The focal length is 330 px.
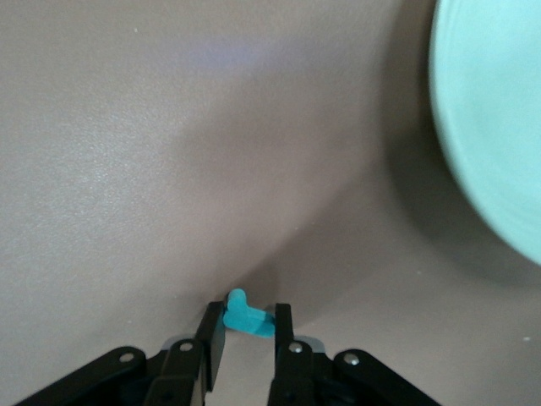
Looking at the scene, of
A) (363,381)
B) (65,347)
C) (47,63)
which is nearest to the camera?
(363,381)

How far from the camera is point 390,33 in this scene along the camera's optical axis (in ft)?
0.477

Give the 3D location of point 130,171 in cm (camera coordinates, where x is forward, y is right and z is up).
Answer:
(14.9, -6.5, 1.5)

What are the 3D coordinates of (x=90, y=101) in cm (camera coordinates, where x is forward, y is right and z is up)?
(14.3, -8.0, 4.5)

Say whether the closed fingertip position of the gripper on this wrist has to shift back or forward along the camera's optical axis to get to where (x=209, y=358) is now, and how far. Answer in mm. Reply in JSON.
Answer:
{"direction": "back", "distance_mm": 39}

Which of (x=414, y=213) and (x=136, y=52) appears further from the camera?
(x=414, y=213)

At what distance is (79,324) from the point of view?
0.161m

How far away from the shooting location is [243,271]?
0.161 meters

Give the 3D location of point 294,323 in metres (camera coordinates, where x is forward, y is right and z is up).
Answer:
(0.168, 0.011, -0.061)

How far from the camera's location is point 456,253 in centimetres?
16.7

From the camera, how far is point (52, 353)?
0.162 metres

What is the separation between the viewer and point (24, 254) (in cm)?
15.3

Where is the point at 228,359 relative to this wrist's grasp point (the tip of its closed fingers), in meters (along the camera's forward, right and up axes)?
(0.006, -0.012, -0.021)

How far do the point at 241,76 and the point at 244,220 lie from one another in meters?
0.066

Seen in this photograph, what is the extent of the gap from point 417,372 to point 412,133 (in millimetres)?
130

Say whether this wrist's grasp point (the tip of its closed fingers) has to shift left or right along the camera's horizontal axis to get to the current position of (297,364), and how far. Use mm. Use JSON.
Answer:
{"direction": "right", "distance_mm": 19}

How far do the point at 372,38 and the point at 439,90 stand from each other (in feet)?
0.137

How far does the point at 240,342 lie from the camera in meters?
0.168

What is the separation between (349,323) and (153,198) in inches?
4.62

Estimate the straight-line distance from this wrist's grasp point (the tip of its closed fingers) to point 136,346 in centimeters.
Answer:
5.9

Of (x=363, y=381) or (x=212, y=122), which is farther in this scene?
(x=212, y=122)

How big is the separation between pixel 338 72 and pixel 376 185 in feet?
0.182

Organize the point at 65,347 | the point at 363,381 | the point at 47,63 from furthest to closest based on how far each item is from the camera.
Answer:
the point at 65,347 > the point at 47,63 > the point at 363,381

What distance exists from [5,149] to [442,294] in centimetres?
22.2

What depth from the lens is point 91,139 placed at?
5.73 inches

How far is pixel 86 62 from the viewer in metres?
0.140

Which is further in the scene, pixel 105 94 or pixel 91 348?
pixel 91 348
